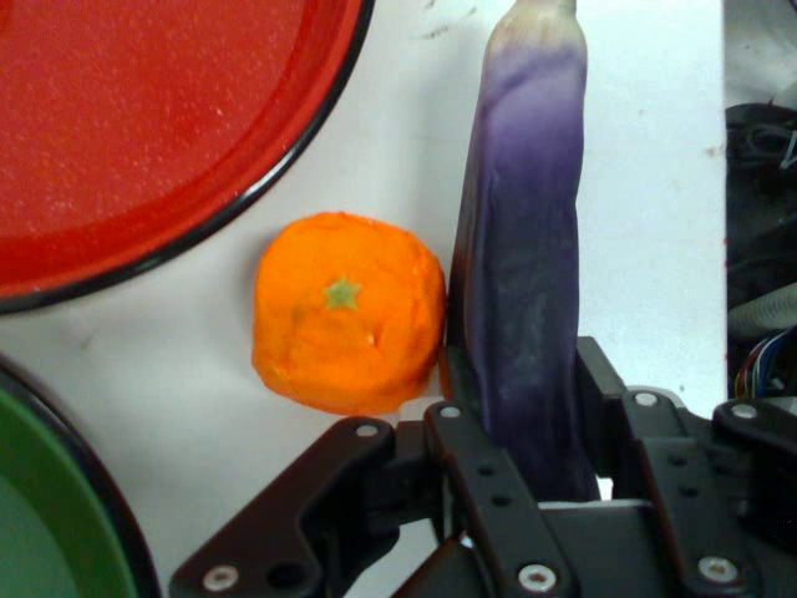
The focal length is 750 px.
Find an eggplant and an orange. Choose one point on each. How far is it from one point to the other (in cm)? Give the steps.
Eggplant: pixel (526, 287), depth ≈ 18.3 cm
Orange: pixel (350, 313), depth ≈ 19.4 cm
Gap in the image plane ≈ 4.4 cm
Depth gap = 19.4 - 18.3 = 1.1 cm
Distance = √(gap in the image plane² + depth gap²) = √(4.4² + 1.1²) = 4.5 cm
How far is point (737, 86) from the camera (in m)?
0.892
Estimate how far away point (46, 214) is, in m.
0.234
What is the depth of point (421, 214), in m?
0.248
